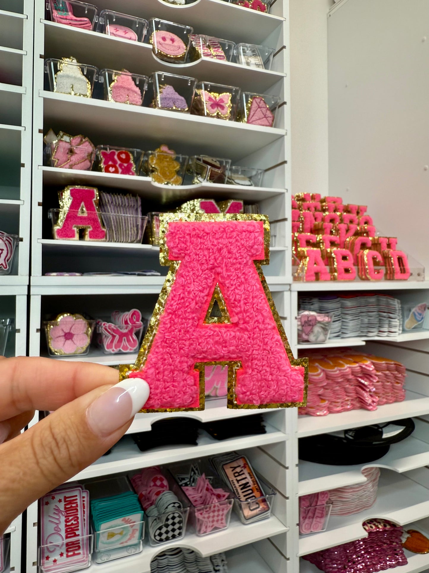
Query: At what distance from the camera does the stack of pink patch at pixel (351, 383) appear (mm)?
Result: 939 mm
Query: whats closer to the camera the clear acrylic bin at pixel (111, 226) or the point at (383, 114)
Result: the clear acrylic bin at pixel (111, 226)
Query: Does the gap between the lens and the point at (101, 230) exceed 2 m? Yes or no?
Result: no
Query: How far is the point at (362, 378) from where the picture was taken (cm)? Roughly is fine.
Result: 94 cm
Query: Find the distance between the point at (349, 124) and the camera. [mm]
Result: 1212 mm
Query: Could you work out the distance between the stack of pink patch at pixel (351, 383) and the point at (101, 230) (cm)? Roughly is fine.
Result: 56 cm
